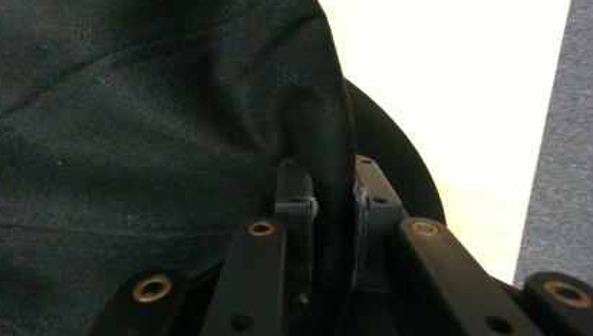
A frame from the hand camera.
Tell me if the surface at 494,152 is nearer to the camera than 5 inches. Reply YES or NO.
NO

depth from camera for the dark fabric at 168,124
6.3 inches

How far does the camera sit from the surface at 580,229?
30.3 inches

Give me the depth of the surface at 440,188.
8.2 inches

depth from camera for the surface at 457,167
8.2 inches

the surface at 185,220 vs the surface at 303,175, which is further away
the surface at 185,220

